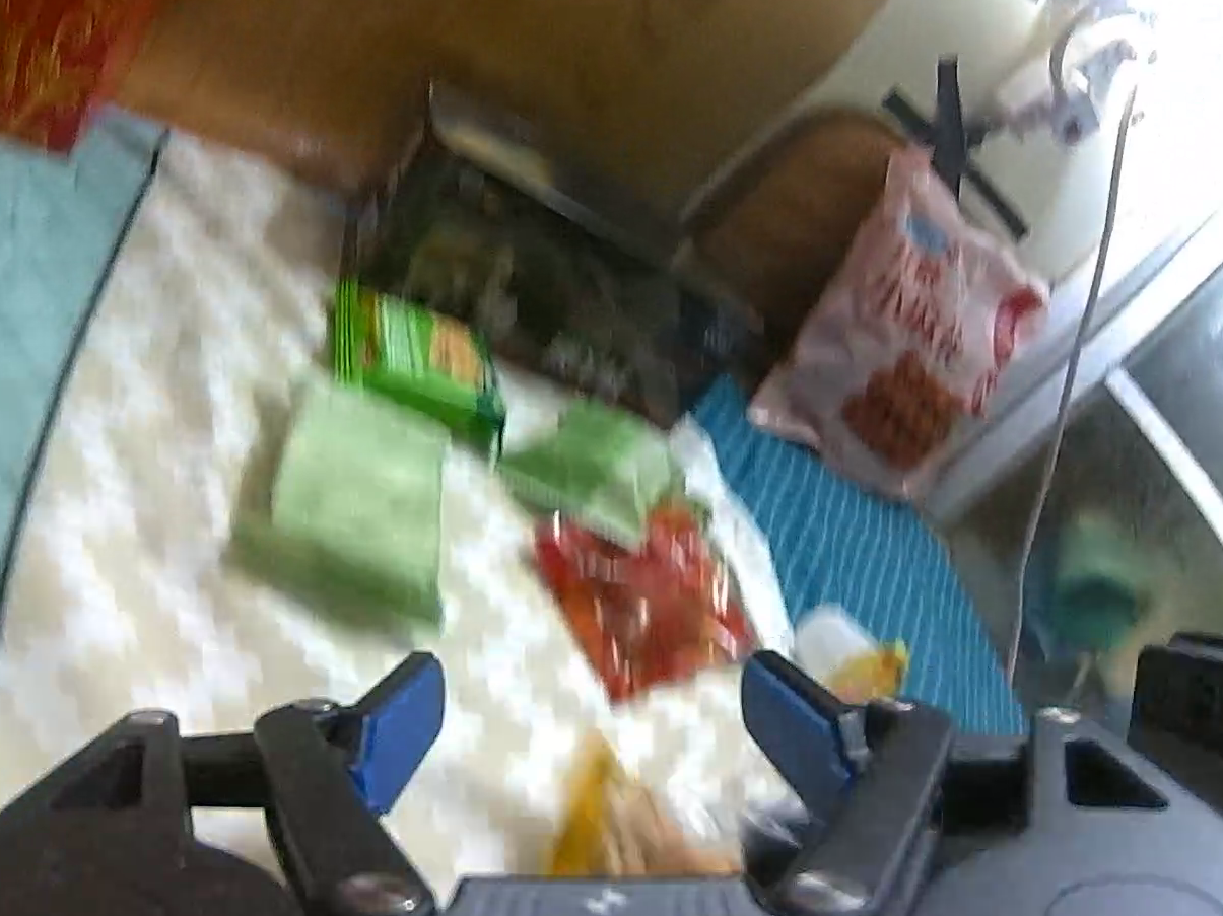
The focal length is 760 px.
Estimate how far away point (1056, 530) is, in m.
0.642
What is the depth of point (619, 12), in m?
0.351
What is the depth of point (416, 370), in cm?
26.2
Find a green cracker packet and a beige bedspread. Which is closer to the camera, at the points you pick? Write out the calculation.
Green cracker packet: pixel (396, 350), depth ≈ 26.3 cm
Beige bedspread: pixel (126, 611), depth ≈ 14.7 cm
Comparison: 14.7 < 26.3
Answer: beige bedspread
